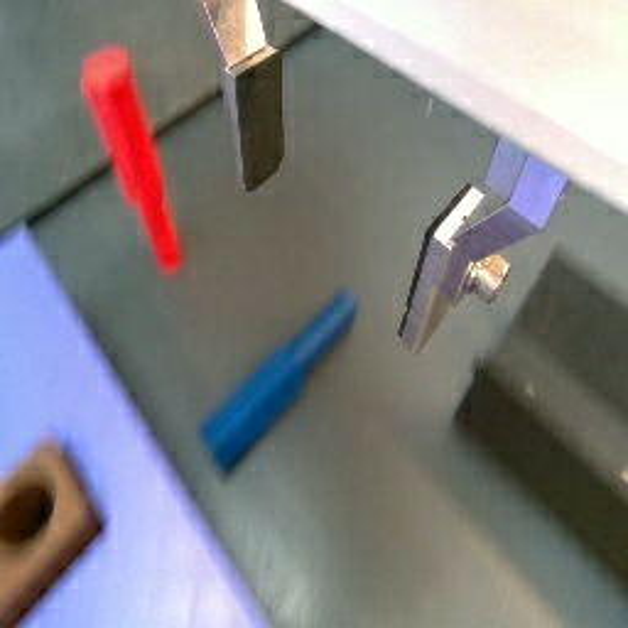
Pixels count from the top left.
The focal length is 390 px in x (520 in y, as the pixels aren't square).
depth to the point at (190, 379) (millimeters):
218
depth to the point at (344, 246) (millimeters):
259
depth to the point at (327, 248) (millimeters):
258
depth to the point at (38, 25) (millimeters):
261
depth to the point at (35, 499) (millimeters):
136
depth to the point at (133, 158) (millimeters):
194
